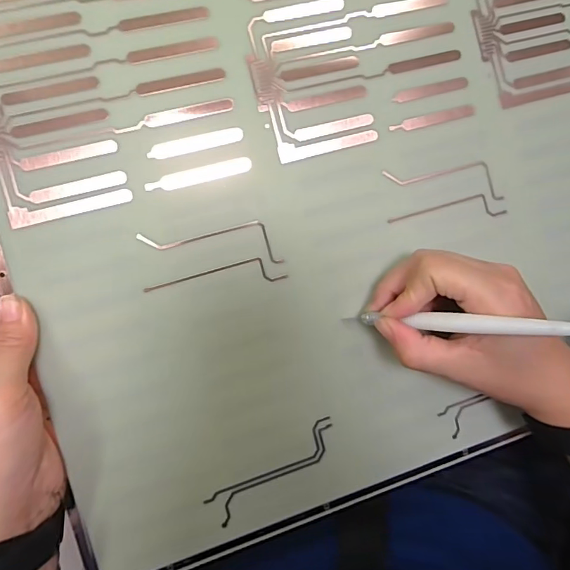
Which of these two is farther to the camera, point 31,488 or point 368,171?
point 368,171

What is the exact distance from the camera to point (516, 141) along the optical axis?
11.78 inches

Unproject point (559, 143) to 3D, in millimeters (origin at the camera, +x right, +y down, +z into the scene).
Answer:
(193, -100, 306)

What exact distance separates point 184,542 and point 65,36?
0.307m

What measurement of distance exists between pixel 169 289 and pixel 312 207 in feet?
0.330

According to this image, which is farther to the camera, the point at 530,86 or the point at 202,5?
the point at 530,86

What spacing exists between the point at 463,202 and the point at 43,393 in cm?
28.5

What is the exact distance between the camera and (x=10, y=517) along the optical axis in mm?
240

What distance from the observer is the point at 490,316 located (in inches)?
9.34

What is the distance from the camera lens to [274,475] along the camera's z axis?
29.8 centimetres

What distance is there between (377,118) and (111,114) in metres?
0.164

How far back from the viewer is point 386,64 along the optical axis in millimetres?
281

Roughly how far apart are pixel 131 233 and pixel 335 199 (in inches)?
4.99

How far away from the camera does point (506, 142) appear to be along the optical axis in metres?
0.299

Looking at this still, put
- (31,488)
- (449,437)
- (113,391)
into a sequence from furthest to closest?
(449,437)
(113,391)
(31,488)

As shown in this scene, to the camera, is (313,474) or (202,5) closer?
(202,5)

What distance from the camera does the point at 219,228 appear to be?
0.275 m

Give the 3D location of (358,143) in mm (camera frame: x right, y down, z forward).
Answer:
(47, -93, 283)

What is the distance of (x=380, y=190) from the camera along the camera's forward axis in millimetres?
289

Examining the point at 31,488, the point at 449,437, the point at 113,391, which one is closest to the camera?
the point at 31,488

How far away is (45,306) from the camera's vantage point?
0.261 metres

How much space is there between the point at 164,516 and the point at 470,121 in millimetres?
317

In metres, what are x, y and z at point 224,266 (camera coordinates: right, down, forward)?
(-0.036, -0.013, 0.276)
